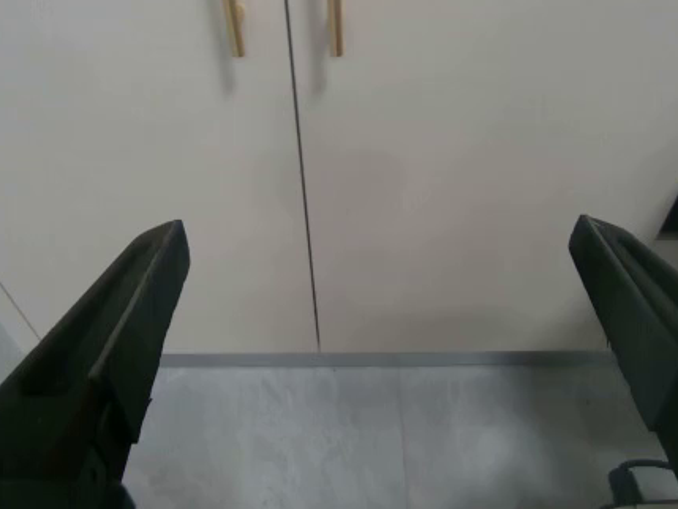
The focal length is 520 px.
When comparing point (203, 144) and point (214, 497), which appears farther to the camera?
point (214, 497)

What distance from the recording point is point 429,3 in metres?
0.382

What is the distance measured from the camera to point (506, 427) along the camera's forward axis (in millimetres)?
716

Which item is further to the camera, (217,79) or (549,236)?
(549,236)

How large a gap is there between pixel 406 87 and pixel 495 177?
13.0cm

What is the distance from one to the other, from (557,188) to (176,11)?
373 mm

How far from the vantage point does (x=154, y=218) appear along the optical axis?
0.528 m

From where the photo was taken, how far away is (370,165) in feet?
1.578

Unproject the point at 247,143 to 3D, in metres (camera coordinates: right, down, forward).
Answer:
(-0.082, -0.101, 0.466)

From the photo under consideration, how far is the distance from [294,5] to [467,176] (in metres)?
0.218

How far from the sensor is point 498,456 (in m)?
0.691

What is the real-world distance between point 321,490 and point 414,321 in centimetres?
25.6

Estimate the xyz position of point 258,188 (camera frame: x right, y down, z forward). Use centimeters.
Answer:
(-7.8, -6.4, 50.0)

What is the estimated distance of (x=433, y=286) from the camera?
595 millimetres

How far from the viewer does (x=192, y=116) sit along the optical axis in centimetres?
44.8

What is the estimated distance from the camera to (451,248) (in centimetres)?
55.5

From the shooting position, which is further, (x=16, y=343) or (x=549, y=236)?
(x=16, y=343)

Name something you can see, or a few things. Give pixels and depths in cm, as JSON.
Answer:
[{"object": "cabinet doors", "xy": [299, 143], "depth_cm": 46.8}]
